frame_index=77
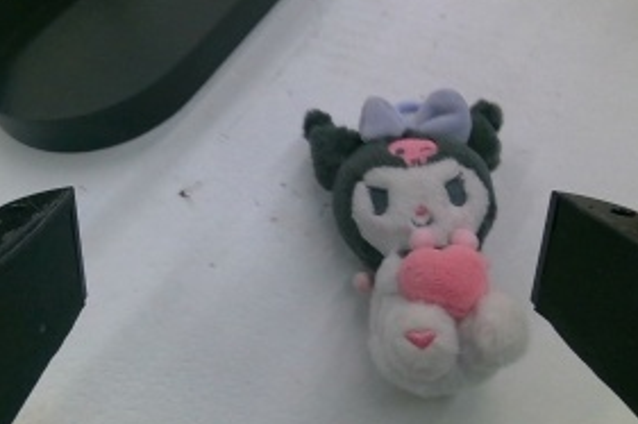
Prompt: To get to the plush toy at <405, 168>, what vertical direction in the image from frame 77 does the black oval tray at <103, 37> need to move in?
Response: Down.

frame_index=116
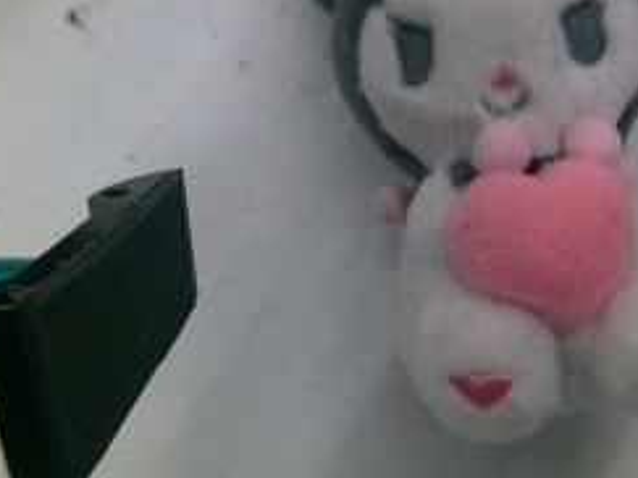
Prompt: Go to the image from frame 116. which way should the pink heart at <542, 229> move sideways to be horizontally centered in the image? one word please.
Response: Left.

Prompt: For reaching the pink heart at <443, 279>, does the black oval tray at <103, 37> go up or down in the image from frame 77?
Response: Down.

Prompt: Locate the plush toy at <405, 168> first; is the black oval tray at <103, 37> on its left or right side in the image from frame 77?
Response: Left.

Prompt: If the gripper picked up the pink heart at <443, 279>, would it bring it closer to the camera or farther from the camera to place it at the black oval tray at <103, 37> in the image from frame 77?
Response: Farther.

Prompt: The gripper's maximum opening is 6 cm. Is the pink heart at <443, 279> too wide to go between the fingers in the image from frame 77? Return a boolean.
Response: False

